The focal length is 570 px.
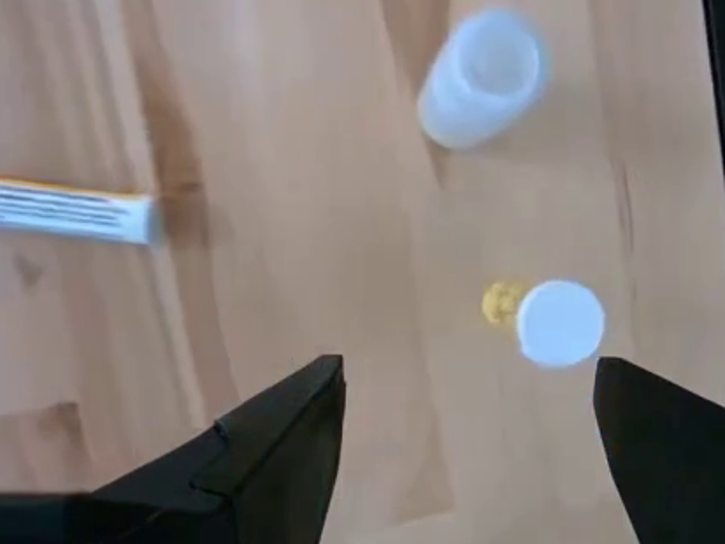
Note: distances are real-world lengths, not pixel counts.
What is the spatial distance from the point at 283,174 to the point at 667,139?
16.2 centimetres

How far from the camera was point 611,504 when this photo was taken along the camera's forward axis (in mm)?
243

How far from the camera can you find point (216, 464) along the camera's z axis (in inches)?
2.62

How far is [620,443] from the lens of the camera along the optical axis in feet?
0.294

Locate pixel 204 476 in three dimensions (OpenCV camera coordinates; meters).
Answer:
(-0.017, 0.022, 0.064)

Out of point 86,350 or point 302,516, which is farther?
point 86,350

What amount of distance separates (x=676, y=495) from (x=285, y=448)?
0.054 meters

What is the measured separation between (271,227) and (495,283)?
0.093 m

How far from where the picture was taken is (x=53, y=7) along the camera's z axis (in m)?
0.218

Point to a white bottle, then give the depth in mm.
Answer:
(481, 79), 163 mm

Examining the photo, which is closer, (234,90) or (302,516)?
(302,516)

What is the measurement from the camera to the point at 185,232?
0.225 meters

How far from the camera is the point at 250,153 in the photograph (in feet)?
0.734

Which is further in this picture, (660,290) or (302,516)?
(660,290)

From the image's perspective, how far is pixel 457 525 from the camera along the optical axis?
23.9cm

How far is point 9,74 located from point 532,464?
252mm

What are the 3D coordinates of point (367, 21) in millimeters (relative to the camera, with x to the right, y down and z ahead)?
(3, -96, 222)

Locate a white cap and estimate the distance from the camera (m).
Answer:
(548, 318), 0.166 m

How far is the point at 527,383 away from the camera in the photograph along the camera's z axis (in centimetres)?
23.6
